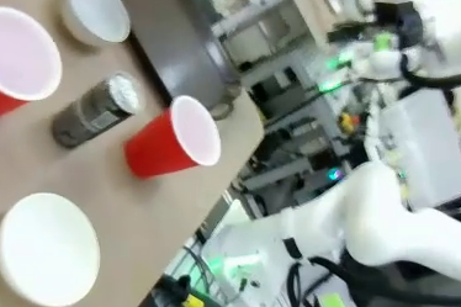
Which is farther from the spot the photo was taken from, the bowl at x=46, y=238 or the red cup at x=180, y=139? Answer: I think the red cup.
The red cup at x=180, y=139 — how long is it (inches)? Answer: I'd guess 5.1 inches.
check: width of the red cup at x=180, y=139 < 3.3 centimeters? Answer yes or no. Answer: No
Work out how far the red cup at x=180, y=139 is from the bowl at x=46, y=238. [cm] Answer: Just about 20.8 centimeters.
